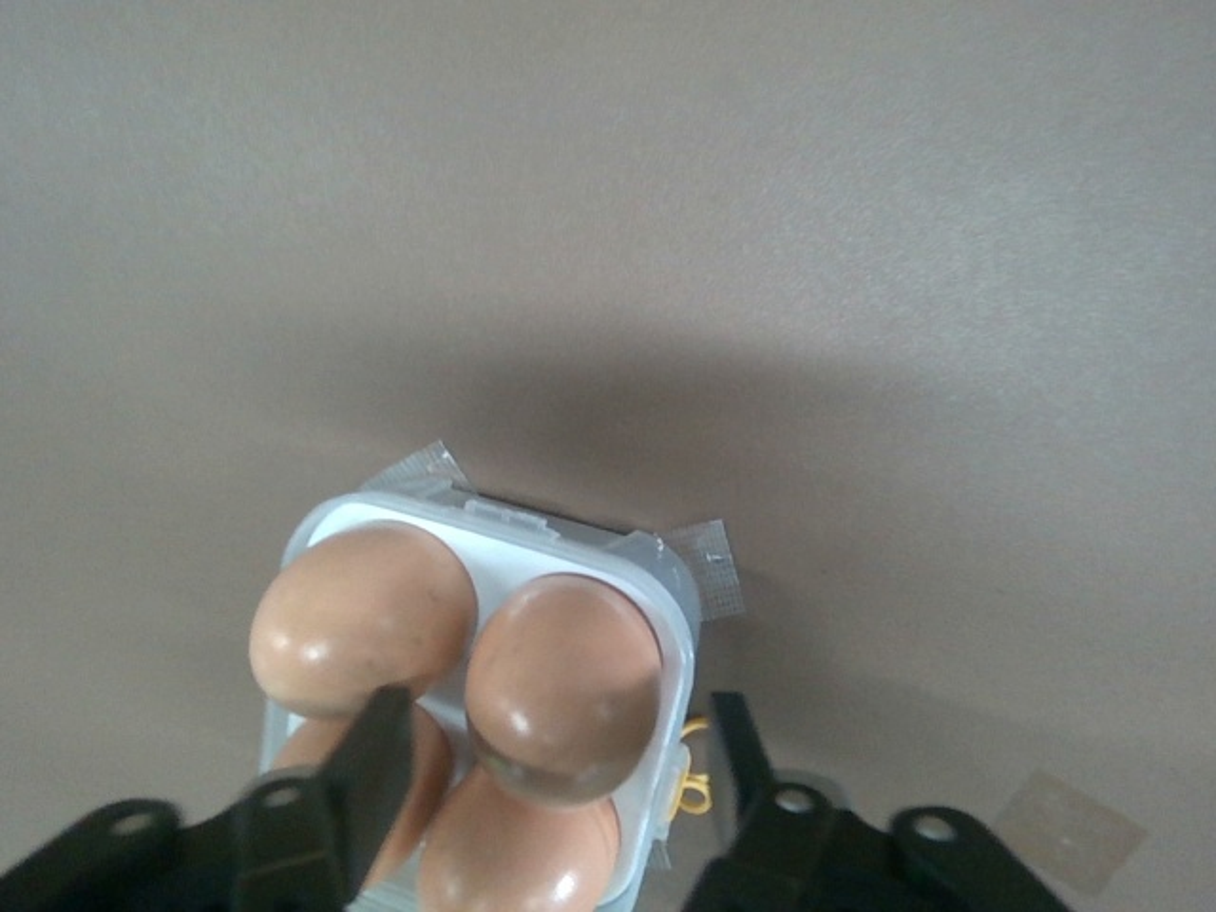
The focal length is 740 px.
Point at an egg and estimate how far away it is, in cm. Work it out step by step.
Pixel: (373, 608)
Edges: (250, 655), (472, 582)
Size in the image = √((472 − 250)² + (655 − 582)²) = 234 px
True size ≈ 4.8 cm
Depth = focal length × true size / size in the image = 740 × 4.8 / 234 = 15.2 cm
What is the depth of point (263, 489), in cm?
21.8
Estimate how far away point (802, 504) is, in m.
0.18
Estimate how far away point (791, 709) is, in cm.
19.3
